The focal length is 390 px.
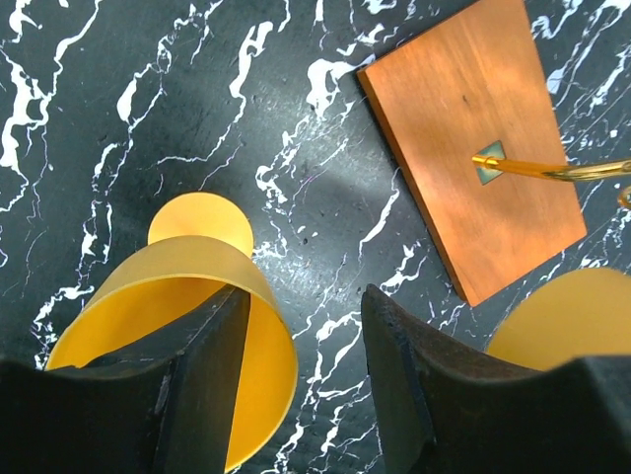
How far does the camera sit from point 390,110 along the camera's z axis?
0.855ft

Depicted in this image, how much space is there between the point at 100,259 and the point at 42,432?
25.9cm

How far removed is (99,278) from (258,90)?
17.4 centimetres

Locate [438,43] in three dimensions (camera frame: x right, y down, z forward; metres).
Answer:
(0.087, -0.130, 0.255)

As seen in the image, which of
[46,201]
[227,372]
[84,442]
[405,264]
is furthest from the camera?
[405,264]

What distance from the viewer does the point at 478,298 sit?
32.1cm

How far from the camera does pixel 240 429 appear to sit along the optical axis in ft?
0.488

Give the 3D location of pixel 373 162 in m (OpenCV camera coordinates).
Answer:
(0.049, -0.058, 0.290)

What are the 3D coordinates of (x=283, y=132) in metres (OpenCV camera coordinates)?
(-0.017, -0.075, 0.270)

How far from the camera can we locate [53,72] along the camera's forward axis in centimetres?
23.2

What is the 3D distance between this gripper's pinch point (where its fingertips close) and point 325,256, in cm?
15.6

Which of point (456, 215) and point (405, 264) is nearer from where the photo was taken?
point (456, 215)

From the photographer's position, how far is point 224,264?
14.4 centimetres

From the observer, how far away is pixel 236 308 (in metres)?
0.123

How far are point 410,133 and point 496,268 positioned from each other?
0.449ft

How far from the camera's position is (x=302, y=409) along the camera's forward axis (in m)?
0.343

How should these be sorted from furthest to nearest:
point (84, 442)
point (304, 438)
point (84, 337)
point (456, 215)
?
point (304, 438), point (456, 215), point (84, 337), point (84, 442)

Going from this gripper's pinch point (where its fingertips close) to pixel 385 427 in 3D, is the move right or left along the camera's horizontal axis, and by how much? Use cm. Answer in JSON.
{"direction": "right", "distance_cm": 2.2}

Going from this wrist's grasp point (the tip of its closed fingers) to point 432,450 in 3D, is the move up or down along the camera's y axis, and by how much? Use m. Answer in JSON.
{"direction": "down", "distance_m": 0.017}

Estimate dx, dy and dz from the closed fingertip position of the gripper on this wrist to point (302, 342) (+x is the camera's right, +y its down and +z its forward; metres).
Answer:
(-0.003, 0.067, 0.174)

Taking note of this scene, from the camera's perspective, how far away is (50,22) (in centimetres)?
22.5

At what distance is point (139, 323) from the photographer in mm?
171

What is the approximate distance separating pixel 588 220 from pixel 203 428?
15.22 inches

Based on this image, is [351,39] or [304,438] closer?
[351,39]

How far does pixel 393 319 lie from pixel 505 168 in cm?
21.5

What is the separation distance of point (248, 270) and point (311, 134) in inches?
5.93

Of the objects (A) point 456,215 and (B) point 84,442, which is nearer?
(B) point 84,442
